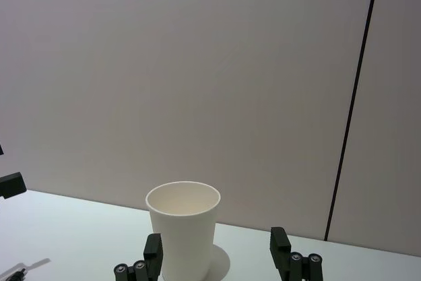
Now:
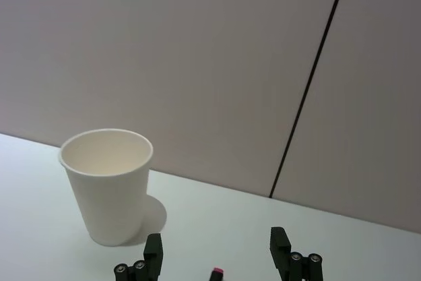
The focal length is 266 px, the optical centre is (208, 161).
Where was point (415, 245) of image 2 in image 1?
out of view
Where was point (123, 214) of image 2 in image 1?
[193, 256]
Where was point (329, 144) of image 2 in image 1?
[373, 182]
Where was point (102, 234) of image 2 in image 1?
[173, 278]
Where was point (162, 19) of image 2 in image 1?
[214, 93]
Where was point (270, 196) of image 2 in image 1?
[325, 239]
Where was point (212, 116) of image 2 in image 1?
[260, 168]
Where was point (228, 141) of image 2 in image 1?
[276, 189]
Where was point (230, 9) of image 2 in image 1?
[270, 80]
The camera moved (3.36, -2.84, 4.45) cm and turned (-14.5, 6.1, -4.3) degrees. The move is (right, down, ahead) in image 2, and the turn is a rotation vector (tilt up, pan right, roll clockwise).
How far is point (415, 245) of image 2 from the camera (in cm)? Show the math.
In image 1: out of view, so can't triangulate
Estimated depth ≈ 37.3 cm
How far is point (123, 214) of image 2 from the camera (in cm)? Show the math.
In image 1: (193, 256)
Lens distortion: small
Without the rotation = (193, 256) rotated by (14.5, -6.1, 4.3) degrees = (161, 183)
Shift in x = 161 - 123 = 38 px
Pixels from centre = 161 - 208 = -47 px
Depth = (focal length * move right - pixels from centre * move ahead) / shift = (266 * 3.36 - (-47) * 4.45) / 38 = (893.76 - (-209.15)) / 38 = 1102.91 / 38 = 29.0 cm
